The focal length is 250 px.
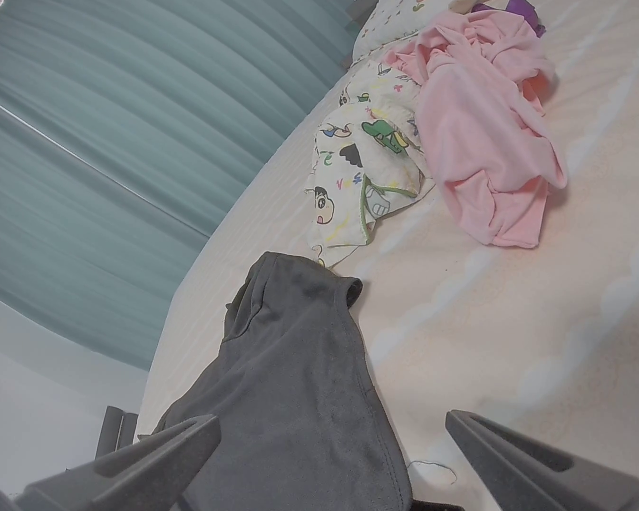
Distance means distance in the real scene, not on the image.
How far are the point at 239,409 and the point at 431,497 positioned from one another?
0.214 metres

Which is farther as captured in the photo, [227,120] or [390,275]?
[227,120]

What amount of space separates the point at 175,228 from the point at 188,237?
102 mm

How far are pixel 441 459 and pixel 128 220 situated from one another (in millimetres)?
1893

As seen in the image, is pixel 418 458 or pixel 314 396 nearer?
pixel 418 458

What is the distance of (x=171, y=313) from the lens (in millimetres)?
1077

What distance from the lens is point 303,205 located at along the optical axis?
0.414m

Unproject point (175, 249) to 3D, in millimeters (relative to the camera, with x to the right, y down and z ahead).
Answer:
(-995, -67, 1581)

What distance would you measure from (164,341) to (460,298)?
1.090 metres

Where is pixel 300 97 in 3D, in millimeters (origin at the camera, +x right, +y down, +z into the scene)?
(-112, -933, 1346)

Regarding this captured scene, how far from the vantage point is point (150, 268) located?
1.594 meters

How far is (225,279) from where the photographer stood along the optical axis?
551 mm

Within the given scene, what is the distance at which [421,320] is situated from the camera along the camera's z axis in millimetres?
146

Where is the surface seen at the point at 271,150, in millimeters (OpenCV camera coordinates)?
(-287, -637, 1454)

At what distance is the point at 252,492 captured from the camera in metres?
0.150

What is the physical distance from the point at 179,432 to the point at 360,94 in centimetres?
37.1

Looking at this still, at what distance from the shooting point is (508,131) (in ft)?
0.352

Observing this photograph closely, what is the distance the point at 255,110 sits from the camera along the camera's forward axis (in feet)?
4.334

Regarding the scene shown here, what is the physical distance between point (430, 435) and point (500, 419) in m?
0.038

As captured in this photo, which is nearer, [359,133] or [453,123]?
[453,123]

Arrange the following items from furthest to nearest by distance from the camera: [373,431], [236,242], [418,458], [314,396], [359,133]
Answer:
[236,242], [359,133], [314,396], [373,431], [418,458]

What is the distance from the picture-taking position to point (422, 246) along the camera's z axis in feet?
0.592

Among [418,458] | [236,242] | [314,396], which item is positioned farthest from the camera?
[236,242]
